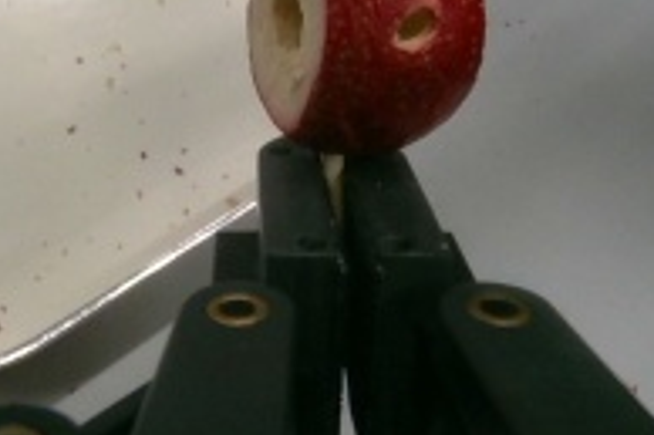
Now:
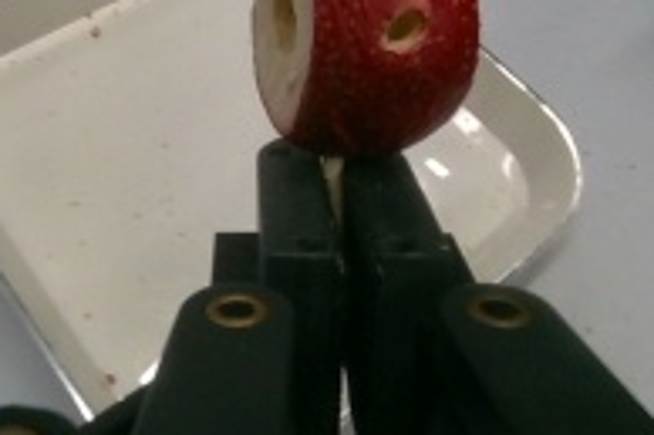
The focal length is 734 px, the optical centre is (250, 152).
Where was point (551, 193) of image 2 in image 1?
hidden
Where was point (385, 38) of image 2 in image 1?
moved
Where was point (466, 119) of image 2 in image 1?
hidden
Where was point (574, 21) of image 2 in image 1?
out of view
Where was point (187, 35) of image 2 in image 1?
out of view
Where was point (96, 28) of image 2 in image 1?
out of view
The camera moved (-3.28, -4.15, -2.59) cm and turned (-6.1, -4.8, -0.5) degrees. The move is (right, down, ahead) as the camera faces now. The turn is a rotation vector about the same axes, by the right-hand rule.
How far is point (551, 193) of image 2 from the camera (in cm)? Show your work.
In image 1: hidden, so can't triangulate
Depth by eye: about 20.6 cm
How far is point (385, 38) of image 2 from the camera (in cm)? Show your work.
In image 1: it moved, so can't triangulate
Depth by eye: about 8.4 cm
